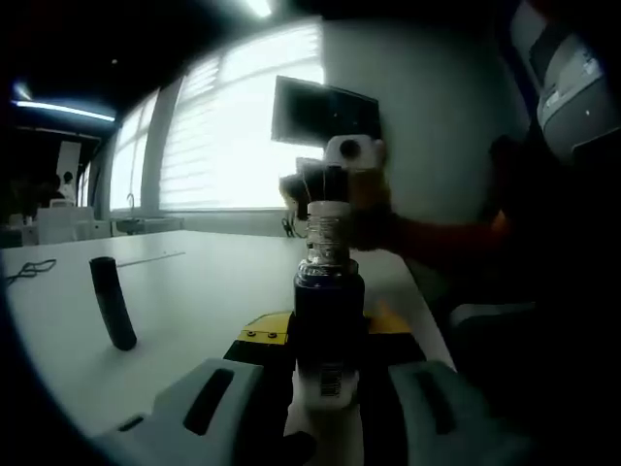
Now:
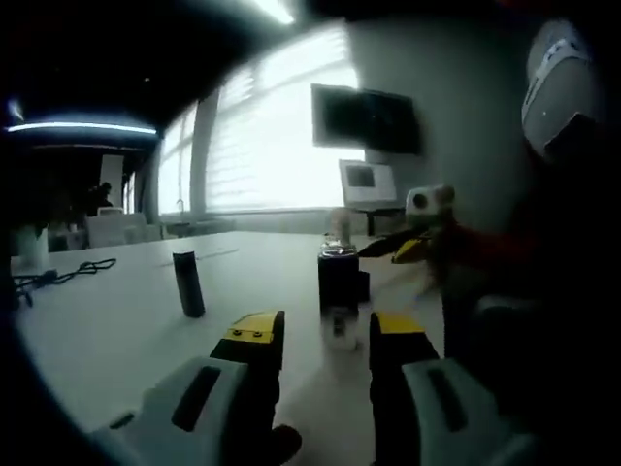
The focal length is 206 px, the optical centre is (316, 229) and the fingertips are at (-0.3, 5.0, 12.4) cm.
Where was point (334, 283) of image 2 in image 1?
[319, 325]
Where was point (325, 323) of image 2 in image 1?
[307, 381]
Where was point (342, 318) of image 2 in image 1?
[334, 376]
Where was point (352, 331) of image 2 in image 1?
[348, 386]
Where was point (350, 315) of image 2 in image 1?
[346, 370]
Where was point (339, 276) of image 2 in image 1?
[325, 314]
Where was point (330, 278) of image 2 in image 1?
[312, 316]
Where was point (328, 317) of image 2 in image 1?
[310, 373]
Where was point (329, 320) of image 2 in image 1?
[312, 377]
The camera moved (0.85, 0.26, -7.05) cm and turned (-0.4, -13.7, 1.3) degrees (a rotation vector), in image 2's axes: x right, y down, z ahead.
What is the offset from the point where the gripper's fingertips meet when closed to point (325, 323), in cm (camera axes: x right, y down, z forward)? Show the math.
Same point in image 1: (307, 381)
Lens distortion: too large to triangulate
Depth ≈ 15.5 cm
Right of the camera ≈ 0.7 cm
Down from the camera ≈ 7.7 cm
Offset = (right, down, depth) - fingertips = (0.7, 7.7, 15.5) - (-0.3, 5.0, 12.4) = (1.0, 2.7, 3.1) cm
If I closed now, would that point be between the fingertips? no
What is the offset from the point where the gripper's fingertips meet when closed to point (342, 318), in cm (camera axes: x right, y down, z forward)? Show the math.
Same point in image 1: (334, 376)
Lens distortion: too large to triangulate
Depth ≈ 15.0 cm
Right of the camera ≈ 2.0 cm
Down from the camera ≈ 7.0 cm
Offset = (right, down, depth) - fingertips = (2.0, 7.0, 15.0) - (-0.3, 5.0, 12.4) = (2.3, 2.0, 2.6) cm
If I closed now, would that point be between the fingertips? no
